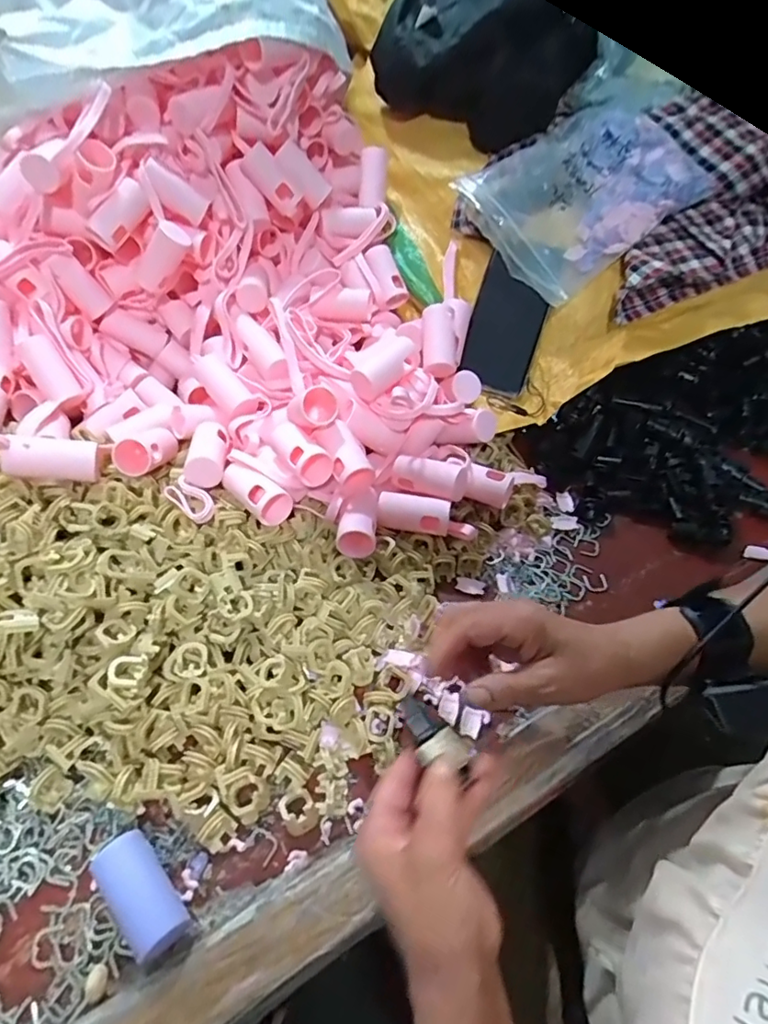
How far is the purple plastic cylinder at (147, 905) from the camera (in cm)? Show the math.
Endpoints: (109, 842), (169, 948)
Real size ≈ 7.1 cm
Size in pixels = √((169 - 109)² + (948 - 842)²) = 122 px
Focal length ≈ 560 px
Distance = focal length × real size / size in pixels = 560 × 7.1 / 122 = 32.6 cm
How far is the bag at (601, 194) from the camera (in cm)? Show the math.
Endpoints: (499, 255), (665, 131)
Real size ≈ 21.2 cm
Size in pixels = √((665 - 499)² + (255 - 131)²) = 207 px
Distance = focal length × real size / size in pixels = 560 × 21.2 / 207 = 57.4 cm
